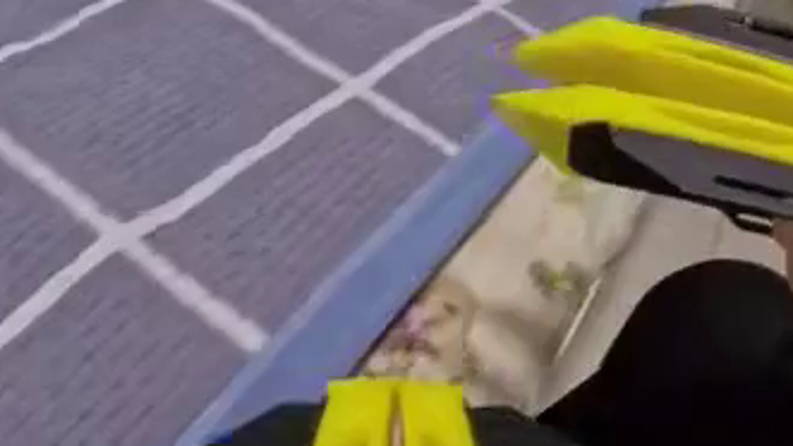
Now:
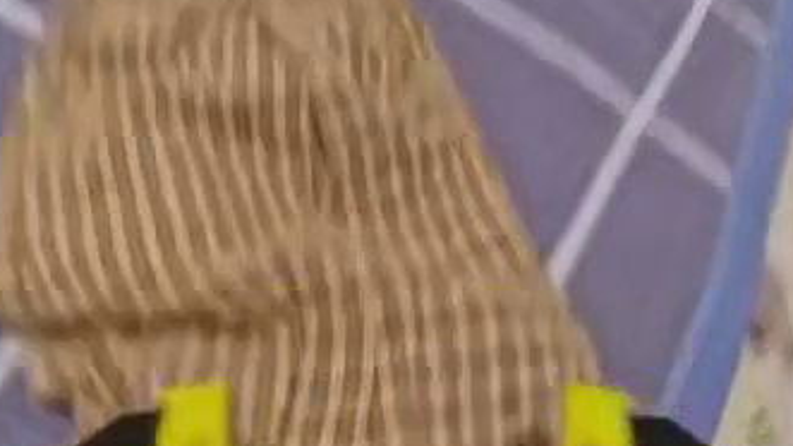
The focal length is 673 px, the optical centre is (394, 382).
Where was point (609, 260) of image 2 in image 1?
[425, 52]
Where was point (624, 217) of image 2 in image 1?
[444, 37]
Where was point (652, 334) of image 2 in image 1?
[450, 89]
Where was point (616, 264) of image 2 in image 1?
[430, 55]
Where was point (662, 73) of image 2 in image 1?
out of view
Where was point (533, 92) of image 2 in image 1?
out of view
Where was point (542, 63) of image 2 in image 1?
out of view
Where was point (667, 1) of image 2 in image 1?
out of view
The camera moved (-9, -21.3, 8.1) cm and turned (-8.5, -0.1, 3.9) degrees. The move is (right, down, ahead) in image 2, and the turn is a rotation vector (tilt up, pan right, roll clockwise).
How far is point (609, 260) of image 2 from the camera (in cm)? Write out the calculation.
Same point in image 1: (425, 52)
Lens distortion: too large to triangulate
Depth by eye ≈ 28.3 cm
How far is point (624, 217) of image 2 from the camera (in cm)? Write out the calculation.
Same point in image 1: (444, 37)
Lens distortion: too large to triangulate
Depth by eye ≈ 29.6 cm
